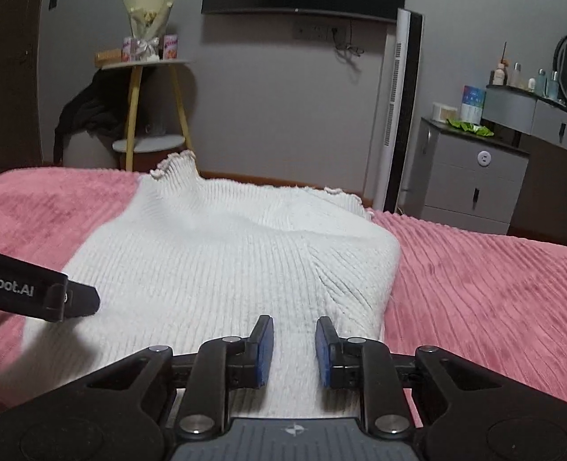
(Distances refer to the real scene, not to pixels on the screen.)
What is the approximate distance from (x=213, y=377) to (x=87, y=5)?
2.41 metres

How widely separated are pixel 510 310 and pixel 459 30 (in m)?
1.51

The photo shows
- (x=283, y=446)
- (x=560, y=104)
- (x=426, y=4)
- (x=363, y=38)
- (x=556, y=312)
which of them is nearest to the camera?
(x=283, y=446)

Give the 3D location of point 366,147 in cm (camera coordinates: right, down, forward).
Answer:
(41.0, -41.6, 159.1)

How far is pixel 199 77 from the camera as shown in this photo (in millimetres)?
1607

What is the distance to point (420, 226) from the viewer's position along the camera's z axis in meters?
0.33

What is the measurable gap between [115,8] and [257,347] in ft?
7.22

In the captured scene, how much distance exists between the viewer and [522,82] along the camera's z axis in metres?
1.14

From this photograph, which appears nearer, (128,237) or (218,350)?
(218,350)

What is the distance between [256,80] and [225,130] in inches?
12.43

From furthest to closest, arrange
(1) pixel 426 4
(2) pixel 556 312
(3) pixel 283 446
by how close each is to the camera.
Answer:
(1) pixel 426 4, (2) pixel 556 312, (3) pixel 283 446

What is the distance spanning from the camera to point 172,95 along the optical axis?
162.9 cm

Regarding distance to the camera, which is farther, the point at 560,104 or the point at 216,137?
the point at 216,137

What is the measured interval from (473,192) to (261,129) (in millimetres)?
1072

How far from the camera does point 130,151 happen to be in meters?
1.39

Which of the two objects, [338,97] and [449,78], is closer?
[449,78]

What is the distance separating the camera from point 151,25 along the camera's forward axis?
1256mm

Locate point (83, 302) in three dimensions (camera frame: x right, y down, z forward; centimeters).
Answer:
(-9.2, 3.2, 13.0)

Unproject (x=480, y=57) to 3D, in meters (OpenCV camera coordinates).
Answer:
(0.889, -0.810, 1.179)

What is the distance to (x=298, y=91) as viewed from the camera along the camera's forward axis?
5.096ft

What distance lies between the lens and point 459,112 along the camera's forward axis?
1.31m

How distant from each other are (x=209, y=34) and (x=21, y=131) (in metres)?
1.76

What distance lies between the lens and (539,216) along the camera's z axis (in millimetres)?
1411
